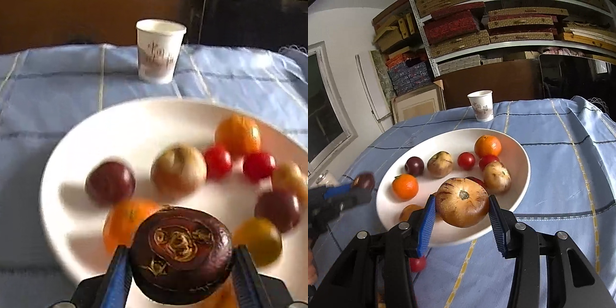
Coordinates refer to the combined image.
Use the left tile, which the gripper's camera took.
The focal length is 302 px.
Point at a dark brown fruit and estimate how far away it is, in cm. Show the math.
Location: (182, 261)
Edges: (128, 252), (230, 260)
Apparent span = √((230 − 128)² + (260 − 252)²) = 102 px
Real span ≈ 4.0 cm
Depth = focal length × real span ÷ apparent span = 302 × 4.0 ÷ 102 = 11.8 cm
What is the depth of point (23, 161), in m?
0.277
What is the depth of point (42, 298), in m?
0.183
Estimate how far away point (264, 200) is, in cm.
23.1
